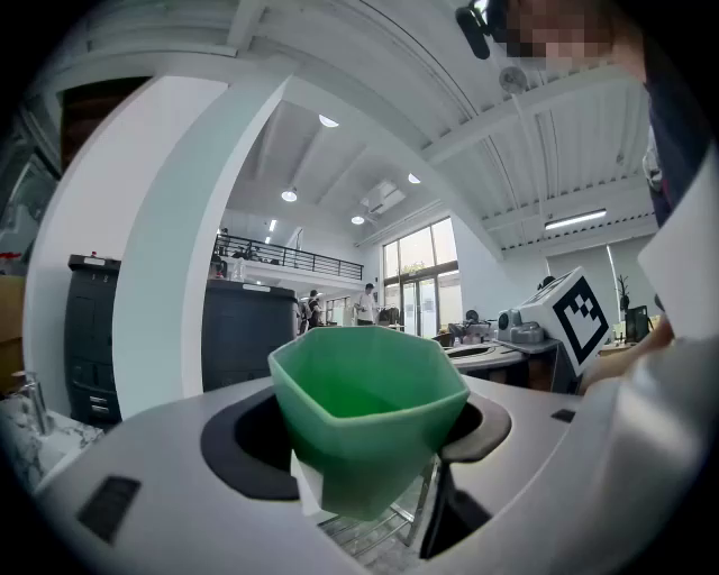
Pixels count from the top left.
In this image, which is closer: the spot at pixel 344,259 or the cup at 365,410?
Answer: the cup at 365,410
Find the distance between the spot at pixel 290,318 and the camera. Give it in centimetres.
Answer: 89 cm
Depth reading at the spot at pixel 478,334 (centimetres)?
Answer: 345 cm
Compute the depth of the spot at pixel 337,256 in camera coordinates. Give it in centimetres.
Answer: 697 cm
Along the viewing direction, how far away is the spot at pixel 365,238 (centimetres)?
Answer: 704 cm
